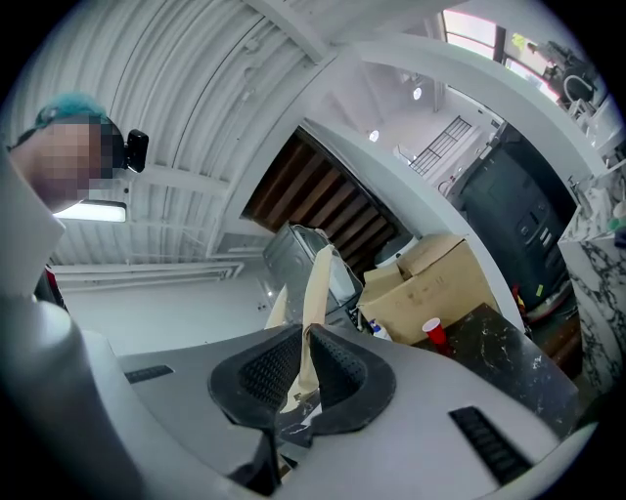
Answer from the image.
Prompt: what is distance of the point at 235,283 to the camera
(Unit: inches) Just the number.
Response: 101

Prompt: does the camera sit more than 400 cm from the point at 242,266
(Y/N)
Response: N

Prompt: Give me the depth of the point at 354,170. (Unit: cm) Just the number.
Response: 192

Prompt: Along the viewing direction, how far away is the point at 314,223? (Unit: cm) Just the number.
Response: 217

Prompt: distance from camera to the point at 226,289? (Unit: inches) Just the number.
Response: 94

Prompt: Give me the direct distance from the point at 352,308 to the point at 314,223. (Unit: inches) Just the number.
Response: 57

